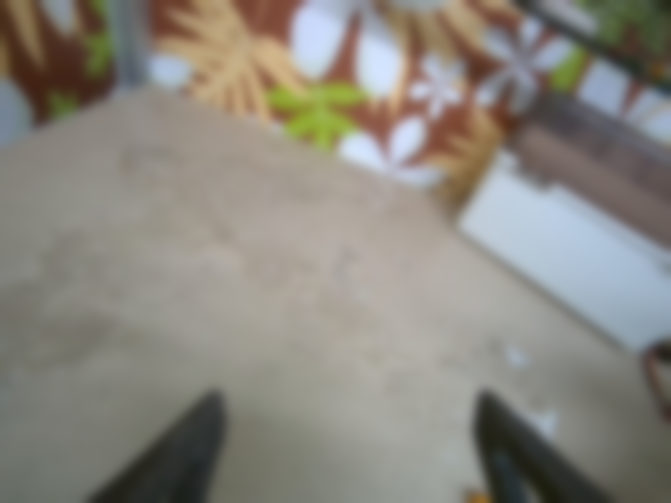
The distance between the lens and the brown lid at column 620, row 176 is 33.0 centimeters.
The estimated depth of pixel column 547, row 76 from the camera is 45.0 centimeters.
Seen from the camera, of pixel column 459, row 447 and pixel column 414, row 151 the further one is pixel column 414, row 151.
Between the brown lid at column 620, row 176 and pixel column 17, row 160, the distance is 65.4 centimeters.
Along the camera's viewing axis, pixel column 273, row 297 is 26.7 centimeters out.
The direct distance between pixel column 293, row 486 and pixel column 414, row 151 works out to 52.1 centimeters.
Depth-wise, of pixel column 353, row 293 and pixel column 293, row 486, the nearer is pixel column 293, row 486.
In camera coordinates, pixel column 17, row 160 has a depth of 28.1 centimeters.
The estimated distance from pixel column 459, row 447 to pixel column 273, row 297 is 19.8 centimeters.
